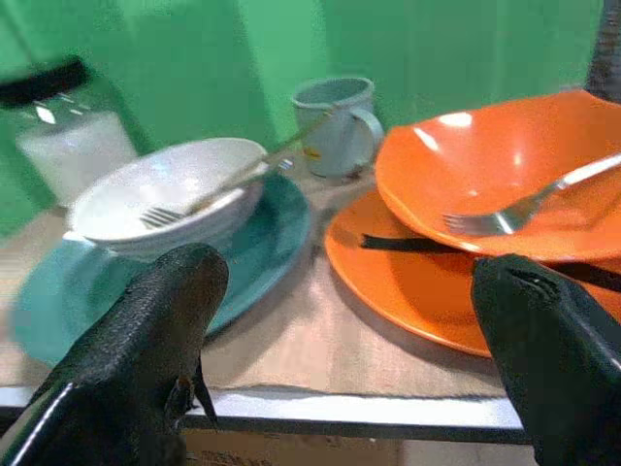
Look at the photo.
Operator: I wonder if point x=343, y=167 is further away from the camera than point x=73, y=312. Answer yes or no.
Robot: yes
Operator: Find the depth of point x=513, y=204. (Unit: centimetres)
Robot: 27.9
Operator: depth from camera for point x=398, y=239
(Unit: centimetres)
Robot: 27.5
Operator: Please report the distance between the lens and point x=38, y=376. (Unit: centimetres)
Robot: 25.7
